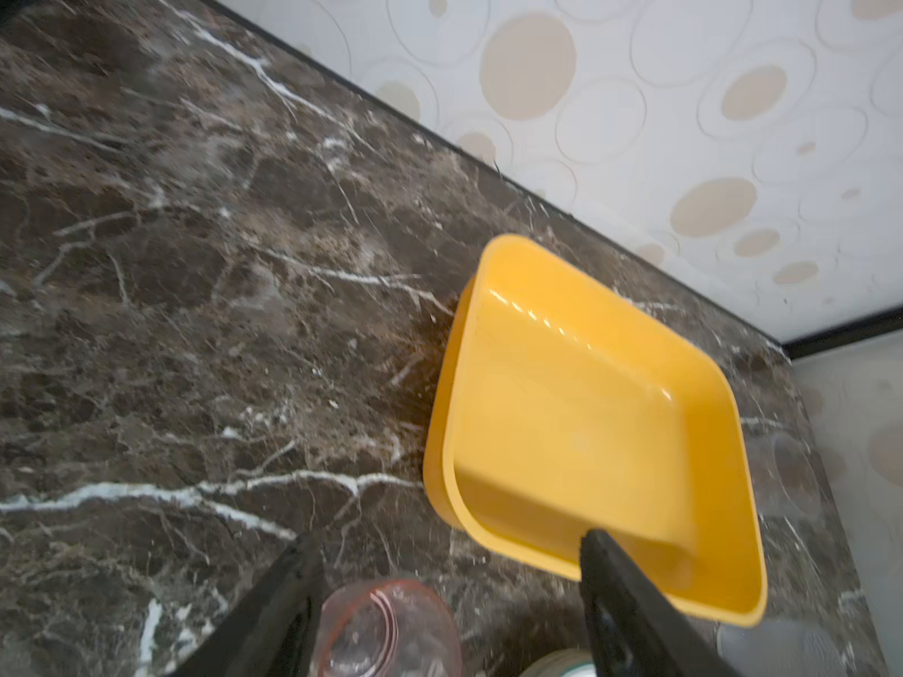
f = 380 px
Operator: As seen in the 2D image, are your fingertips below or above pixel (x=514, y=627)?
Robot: above
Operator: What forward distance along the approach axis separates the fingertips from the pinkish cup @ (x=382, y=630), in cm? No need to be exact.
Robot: 8cm
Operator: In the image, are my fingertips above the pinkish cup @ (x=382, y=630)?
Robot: yes
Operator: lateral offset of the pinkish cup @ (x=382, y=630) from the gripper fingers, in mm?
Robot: left by 43mm
